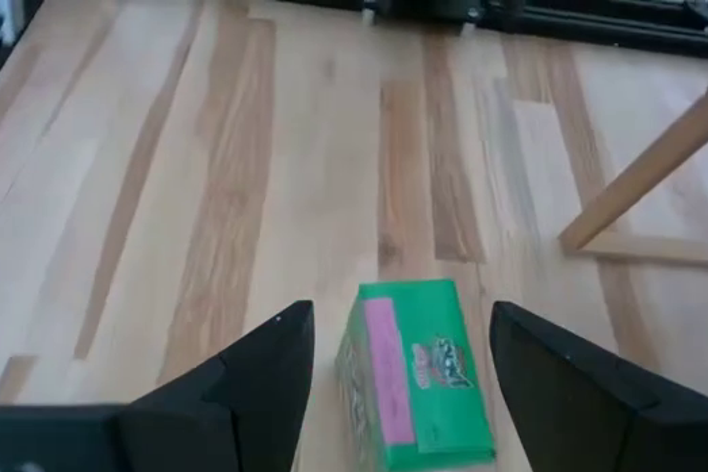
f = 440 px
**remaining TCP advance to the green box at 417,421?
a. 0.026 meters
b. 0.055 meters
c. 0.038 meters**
a

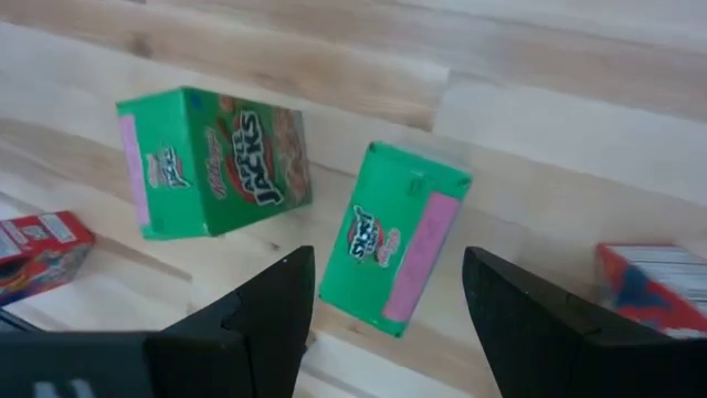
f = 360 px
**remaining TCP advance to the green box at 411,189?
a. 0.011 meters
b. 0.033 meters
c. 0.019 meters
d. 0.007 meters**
b

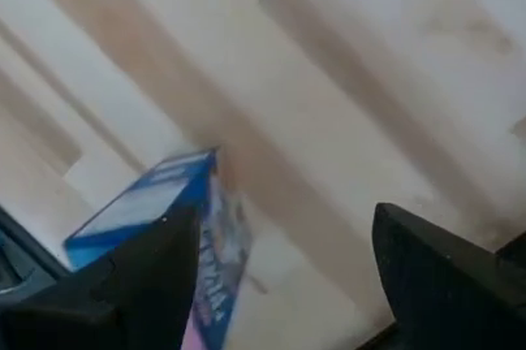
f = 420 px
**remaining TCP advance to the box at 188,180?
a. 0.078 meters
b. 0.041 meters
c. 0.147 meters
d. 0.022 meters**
a

